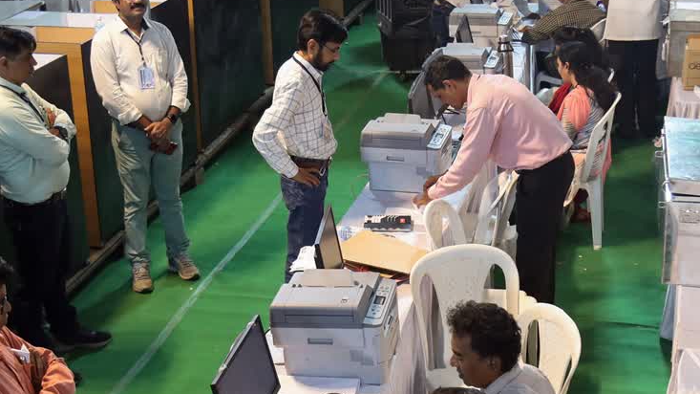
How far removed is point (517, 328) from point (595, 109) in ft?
10.5

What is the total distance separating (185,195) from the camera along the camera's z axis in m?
7.18

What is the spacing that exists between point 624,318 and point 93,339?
2683mm

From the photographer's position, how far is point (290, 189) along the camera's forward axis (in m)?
5.12

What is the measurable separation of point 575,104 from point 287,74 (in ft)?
6.73

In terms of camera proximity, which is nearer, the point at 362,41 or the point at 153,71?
the point at 153,71

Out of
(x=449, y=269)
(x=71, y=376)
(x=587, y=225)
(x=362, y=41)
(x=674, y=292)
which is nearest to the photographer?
(x=71, y=376)

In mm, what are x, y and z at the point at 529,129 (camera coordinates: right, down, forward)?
(800, -301, 4854)

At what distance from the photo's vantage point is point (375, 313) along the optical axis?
3561 millimetres

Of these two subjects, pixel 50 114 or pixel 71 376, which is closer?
pixel 71 376

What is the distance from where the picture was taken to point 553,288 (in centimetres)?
540

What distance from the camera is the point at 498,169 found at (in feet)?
19.1

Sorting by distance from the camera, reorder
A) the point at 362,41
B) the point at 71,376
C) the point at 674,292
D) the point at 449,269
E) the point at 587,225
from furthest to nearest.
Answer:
the point at 362,41 → the point at 587,225 → the point at 674,292 → the point at 449,269 → the point at 71,376

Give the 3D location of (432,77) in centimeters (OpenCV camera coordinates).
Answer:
(36, -52, 475)

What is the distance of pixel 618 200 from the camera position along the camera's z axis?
7.03m

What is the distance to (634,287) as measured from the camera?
5.94 metres

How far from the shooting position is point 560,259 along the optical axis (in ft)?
20.6

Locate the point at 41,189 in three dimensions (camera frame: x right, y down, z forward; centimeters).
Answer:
(-138, -3, 477)

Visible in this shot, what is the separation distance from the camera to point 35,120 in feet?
15.2

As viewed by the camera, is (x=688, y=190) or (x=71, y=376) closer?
(x=71, y=376)

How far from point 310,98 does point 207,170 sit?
278cm

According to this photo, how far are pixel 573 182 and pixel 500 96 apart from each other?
61.3 inches

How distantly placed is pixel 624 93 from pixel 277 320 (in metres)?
5.07
